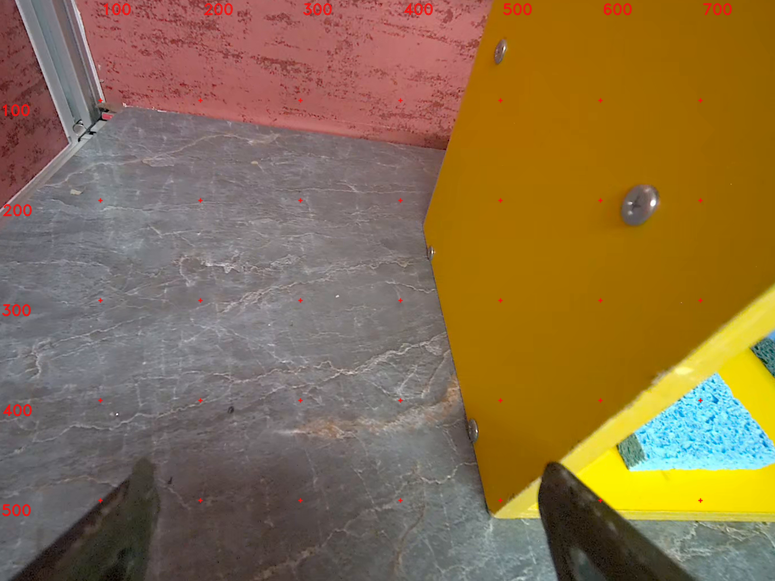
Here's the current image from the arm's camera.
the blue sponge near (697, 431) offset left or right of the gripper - 17.7cm right.
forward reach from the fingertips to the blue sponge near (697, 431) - 7.4cm.
